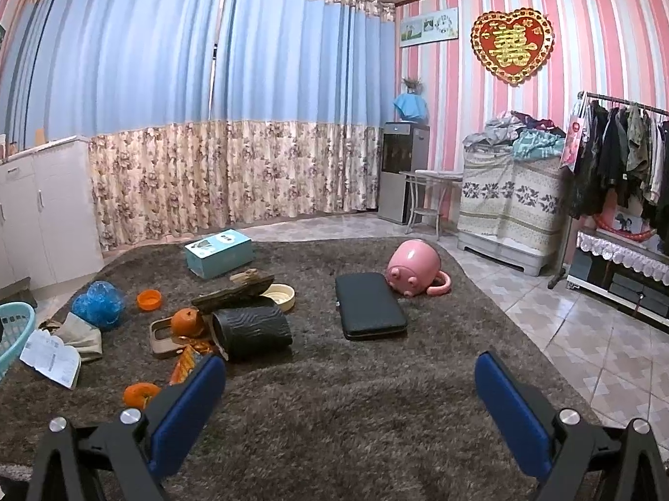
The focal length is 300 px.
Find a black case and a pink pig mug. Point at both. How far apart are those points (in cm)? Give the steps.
Black case: at (370, 313), depth: about 39.1 cm
Pink pig mug: at (414, 266), depth: about 45.2 cm
Difference across the image: about 9.3 cm
Depth difference = 45.2 - 39.1 = 6.1 cm
Distance = sqrt(difference across the image^2 + depth difference^2) = sqrt(9.3^2 + 6.1^2) = 11.1 cm
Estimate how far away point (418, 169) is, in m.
2.87
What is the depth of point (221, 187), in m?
2.33
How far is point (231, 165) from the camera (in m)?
2.32
